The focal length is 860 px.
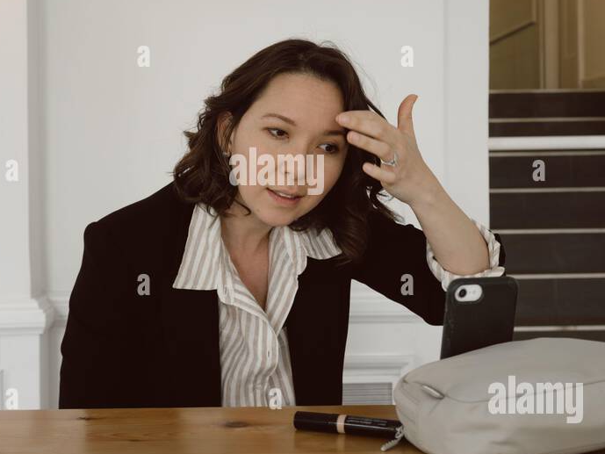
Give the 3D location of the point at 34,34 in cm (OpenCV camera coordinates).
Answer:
(-71, -51, 223)

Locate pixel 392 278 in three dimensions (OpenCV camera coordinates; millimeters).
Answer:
(188, 109, 1808)

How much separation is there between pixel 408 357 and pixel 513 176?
2.87m

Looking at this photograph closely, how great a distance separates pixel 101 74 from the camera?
2310mm

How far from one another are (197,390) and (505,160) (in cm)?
375

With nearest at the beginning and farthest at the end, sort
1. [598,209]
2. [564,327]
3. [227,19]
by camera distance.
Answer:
[227,19], [564,327], [598,209]

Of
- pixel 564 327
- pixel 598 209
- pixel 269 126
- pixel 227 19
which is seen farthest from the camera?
pixel 598 209

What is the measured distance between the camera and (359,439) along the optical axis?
1020 millimetres

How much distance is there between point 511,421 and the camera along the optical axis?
862 millimetres

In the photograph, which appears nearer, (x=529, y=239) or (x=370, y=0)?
(x=370, y=0)

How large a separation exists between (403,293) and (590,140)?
43.5 inches

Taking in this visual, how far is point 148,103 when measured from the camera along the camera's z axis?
231 cm

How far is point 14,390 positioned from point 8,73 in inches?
32.3

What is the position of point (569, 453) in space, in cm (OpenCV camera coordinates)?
(28, 24, 91)

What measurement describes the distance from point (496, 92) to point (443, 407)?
478 centimetres

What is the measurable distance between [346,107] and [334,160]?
111 mm

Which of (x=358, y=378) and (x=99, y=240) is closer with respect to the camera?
(x=99, y=240)

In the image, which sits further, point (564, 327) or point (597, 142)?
point (564, 327)

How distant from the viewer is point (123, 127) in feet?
7.60

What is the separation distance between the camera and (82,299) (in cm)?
158

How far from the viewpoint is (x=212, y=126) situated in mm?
1723

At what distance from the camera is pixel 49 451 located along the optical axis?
0.97 m

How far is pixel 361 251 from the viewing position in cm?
176
